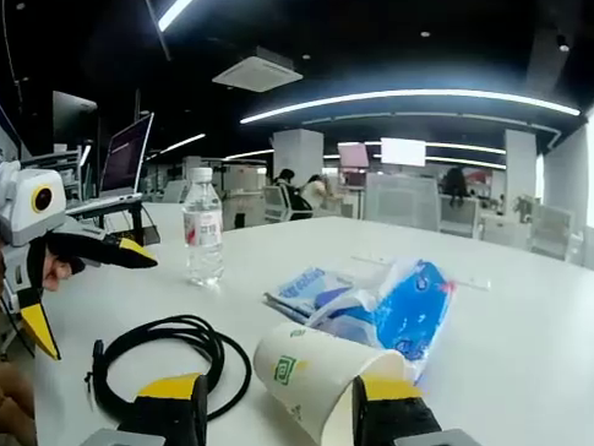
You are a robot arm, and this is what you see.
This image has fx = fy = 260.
> At a constant speed, which of the laptop or the white paper cup would the camera reach later if heading straight for it?
The laptop.
> Which side of the white paper cup, right or left as the camera sees it, would you poke so that it slides closer to the laptop?
Right.
> If a robot used the white paper cup's position as its estimate of where the laptop is, which way would that estimate be off in the image, left or right?
Right.
> Which side edge of the image, right or left, would the bottle at (203, 244) reach if pushed sideways along the longest route out?
Right.
> Does the white paper cup fail to be nearer the camera than the bottle at (203, 244)?
No.
> If the image is covered over from the bottom upward, is the bottle at (203, 244) hidden before the laptop?
Yes.
